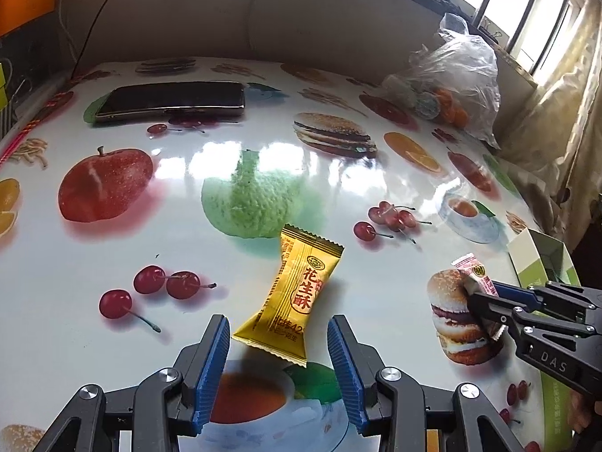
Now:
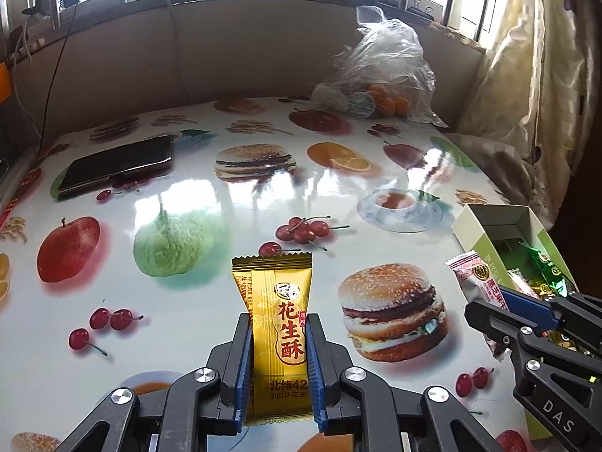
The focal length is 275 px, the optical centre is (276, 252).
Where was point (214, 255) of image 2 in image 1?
[303, 223]
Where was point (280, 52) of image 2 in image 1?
[355, 33]
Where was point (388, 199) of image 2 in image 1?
[459, 205]
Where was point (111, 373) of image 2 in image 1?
[160, 355]
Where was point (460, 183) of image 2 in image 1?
[507, 205]
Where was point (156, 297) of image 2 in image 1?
[235, 262]
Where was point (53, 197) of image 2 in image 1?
[87, 122]
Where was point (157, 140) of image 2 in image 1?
[226, 84]
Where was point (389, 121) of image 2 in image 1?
[447, 128]
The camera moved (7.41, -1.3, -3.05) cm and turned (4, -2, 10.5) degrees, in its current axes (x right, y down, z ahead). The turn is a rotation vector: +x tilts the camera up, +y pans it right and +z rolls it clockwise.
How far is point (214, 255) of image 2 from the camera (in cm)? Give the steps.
Match in image 1: (303, 223)
Lens distortion: small
With the camera's turn undone = (303, 223) rotated by (-4, 2, -10.5) degrees = (309, 237)
Parallax in x = 309 − 214 = 95 px
Pixels from centre = 309 − 276 = 33 px
Depth = (focal length × move right − pixels from centre × move ahead) ÷ parallax = (275 × 7.41 − 33 × (-3.05)) ÷ 95 = (2037.75 − (-100.65)) ÷ 95 = 2138.4 ÷ 95 = 22.5 cm
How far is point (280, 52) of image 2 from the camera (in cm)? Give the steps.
Match in image 1: (355, 33)
Lens distortion: too large to triangulate
Depth ≈ 40.8 cm
